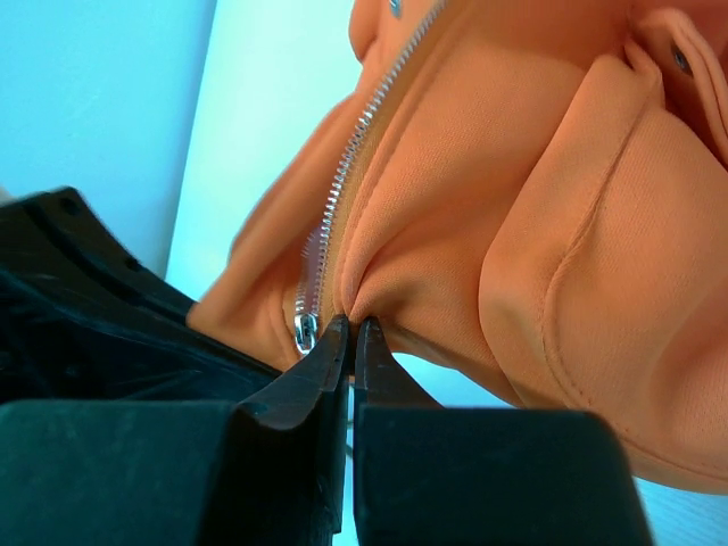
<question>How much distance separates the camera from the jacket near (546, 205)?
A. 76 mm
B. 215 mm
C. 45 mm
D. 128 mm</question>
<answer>D</answer>
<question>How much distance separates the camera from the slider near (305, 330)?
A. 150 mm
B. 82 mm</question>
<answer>A</answer>
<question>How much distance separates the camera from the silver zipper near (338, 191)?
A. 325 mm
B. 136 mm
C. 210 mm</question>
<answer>B</answer>
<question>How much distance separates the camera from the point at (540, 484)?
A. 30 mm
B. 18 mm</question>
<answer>A</answer>
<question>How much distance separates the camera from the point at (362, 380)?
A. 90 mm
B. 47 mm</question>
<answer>A</answer>
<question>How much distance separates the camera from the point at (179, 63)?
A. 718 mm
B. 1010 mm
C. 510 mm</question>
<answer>A</answer>
